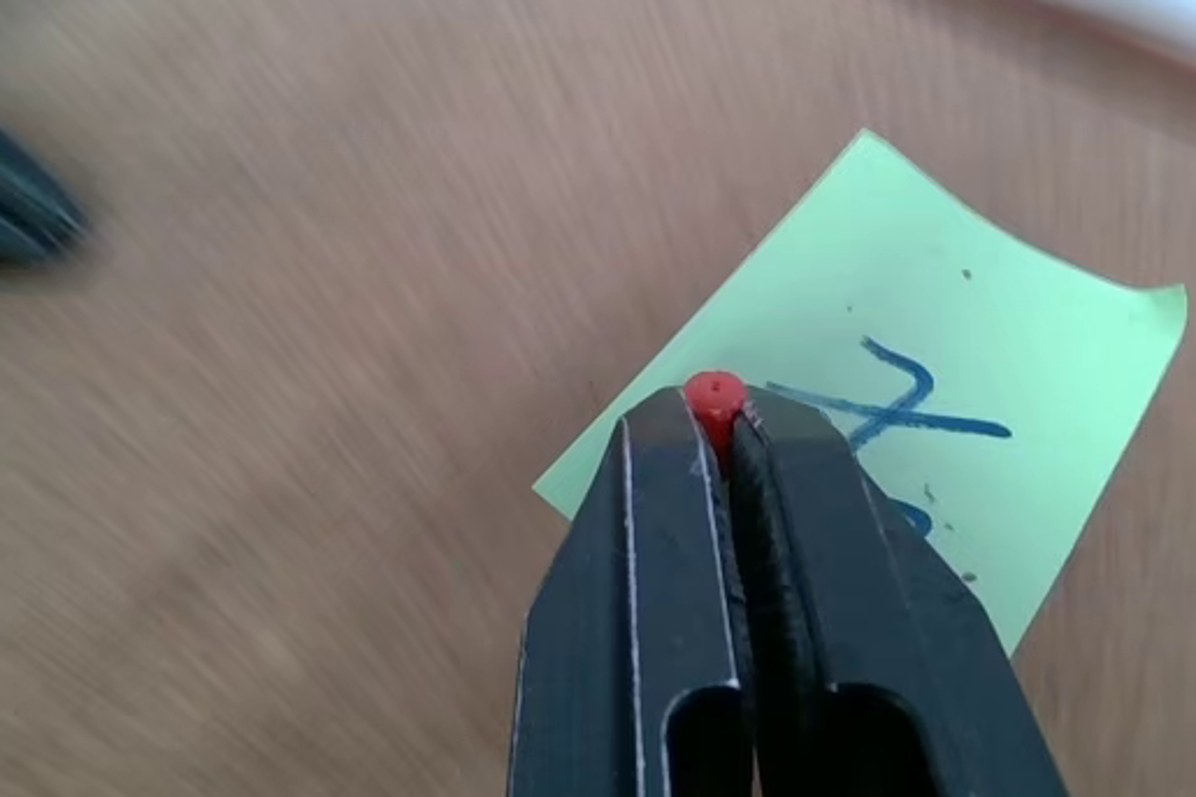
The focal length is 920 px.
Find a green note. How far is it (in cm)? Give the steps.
Location: (988, 375)
Edge pixels: (696, 313), (1092, 508)
Apparent span = sqrt((1092 - 696)^2 + (508 - 313)^2) = 441 px
Real span: about 6.4 cm
Distance = focal length * real span / apparent span = 920 * 6.4 / 441 = 13.4 cm
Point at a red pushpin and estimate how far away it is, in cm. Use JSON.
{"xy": [714, 393], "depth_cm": 9.2}
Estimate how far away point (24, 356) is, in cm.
15.9
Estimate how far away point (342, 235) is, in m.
0.170
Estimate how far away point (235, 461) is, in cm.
14.4
